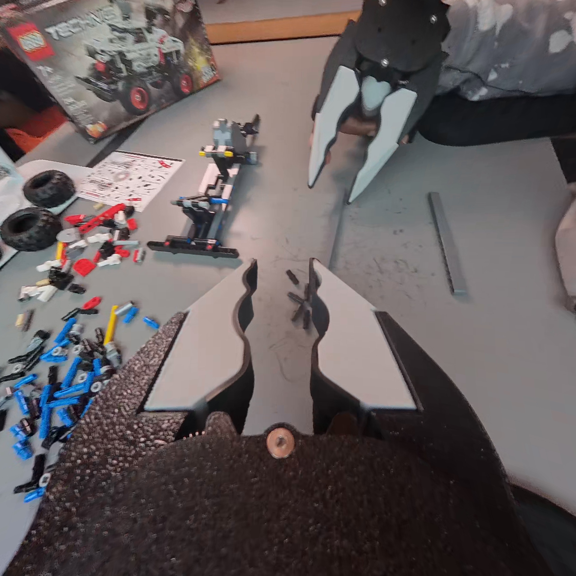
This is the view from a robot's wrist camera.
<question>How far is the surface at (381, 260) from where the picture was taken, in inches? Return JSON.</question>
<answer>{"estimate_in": 8.8}</answer>
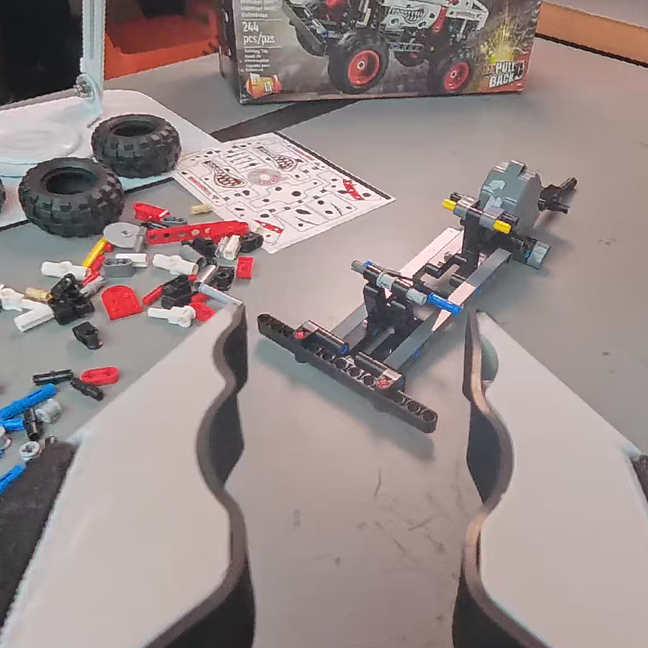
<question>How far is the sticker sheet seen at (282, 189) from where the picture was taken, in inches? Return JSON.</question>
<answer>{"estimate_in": 16.7}</answer>
